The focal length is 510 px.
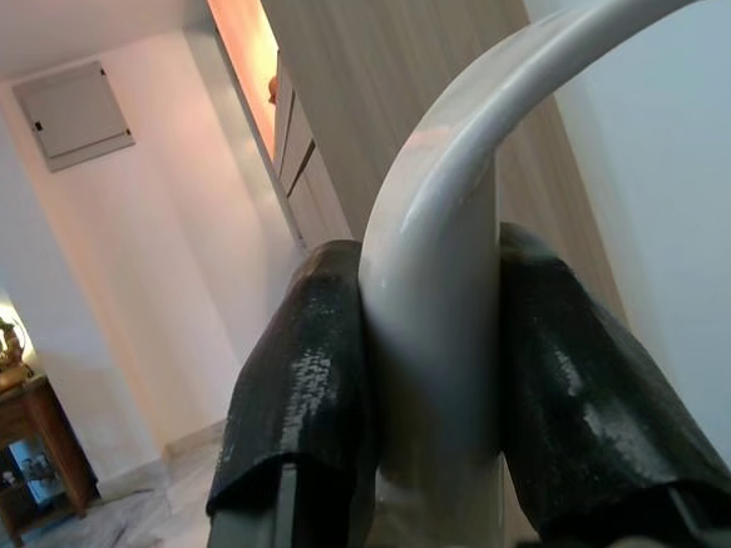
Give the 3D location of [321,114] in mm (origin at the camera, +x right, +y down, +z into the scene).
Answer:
(-73, -266, 838)

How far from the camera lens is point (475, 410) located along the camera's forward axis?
7.0cm

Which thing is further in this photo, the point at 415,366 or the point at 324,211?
the point at 324,211

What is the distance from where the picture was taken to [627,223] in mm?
839

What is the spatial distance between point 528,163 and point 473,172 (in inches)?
34.83

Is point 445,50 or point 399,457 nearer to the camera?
point 399,457

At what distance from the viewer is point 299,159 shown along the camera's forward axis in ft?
3.959

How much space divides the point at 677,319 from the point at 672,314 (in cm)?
1.0

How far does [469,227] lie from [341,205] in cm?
78.8

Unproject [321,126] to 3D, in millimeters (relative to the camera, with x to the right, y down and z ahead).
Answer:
(-73, -247, 839)

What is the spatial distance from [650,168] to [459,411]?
815 mm

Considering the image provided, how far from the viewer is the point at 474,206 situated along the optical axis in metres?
0.064

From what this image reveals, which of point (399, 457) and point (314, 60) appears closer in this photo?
point (399, 457)

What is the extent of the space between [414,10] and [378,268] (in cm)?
90.0

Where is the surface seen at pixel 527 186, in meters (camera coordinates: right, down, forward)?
(0.284, -0.155, 0.887)

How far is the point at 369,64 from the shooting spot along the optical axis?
84.3 centimetres

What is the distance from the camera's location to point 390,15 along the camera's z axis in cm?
84.2

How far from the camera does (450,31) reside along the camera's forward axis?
0.858 metres

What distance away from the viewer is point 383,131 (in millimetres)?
848

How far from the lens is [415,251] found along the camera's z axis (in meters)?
0.063
